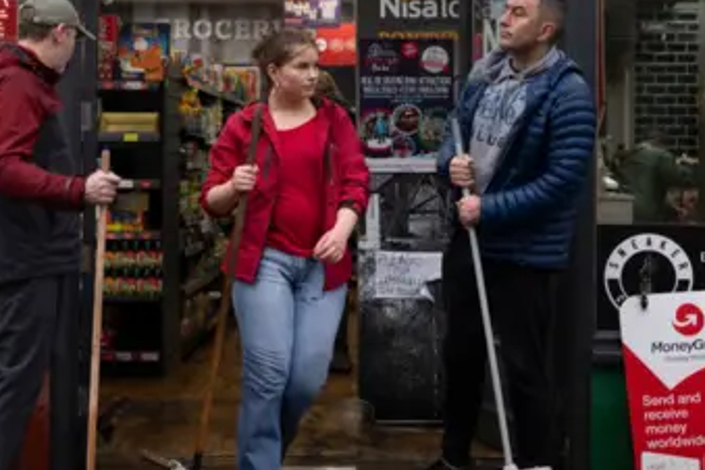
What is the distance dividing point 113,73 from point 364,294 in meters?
2.46

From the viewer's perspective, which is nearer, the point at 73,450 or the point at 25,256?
the point at 25,256

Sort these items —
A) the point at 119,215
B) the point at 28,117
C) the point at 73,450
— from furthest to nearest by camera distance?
the point at 119,215 → the point at 73,450 → the point at 28,117

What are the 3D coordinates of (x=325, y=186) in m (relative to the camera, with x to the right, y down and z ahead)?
(-0.10, -0.19, 4.65)

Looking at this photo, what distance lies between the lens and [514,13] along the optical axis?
188 inches

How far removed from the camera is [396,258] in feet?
21.1

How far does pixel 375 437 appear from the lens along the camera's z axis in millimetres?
6303

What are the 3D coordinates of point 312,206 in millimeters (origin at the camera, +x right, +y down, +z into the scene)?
(-151, -108, 4624)

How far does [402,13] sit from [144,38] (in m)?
3.39

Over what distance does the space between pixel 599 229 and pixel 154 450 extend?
7.82ft

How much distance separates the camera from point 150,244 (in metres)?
7.75

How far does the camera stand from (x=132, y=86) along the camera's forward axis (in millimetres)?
7653

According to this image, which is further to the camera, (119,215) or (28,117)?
(119,215)

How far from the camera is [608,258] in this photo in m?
5.43

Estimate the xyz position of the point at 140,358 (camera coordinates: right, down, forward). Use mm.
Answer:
(-1347, 783, 7711)

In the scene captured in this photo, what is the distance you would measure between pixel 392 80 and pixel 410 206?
0.69 meters

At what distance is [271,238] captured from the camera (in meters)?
4.58

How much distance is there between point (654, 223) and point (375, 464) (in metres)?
1.71

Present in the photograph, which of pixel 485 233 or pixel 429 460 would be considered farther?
pixel 429 460

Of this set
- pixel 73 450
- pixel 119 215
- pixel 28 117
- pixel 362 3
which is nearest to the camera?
pixel 28 117

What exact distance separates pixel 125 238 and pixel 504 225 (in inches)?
141

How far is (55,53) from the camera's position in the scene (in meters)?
4.54

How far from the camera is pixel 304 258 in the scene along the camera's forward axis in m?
4.61
